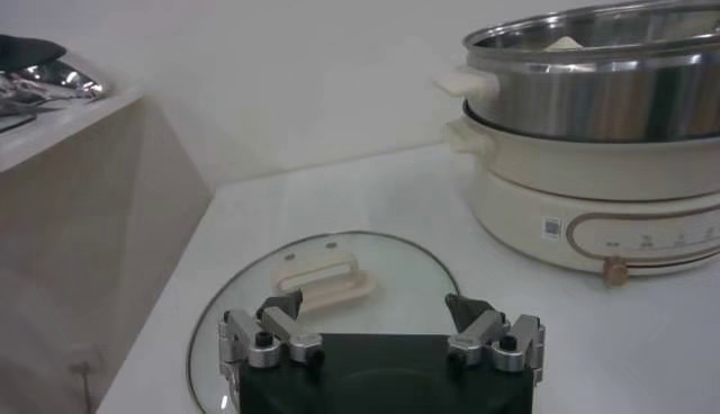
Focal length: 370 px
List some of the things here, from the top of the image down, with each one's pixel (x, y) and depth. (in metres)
shiny metal object: [641, 72], 0.262 m
shiny metal object: [65, 81], 0.551 m
cream electric cooker: [593, 134], 0.296 m
glass pot lid: [349, 281], 0.368 m

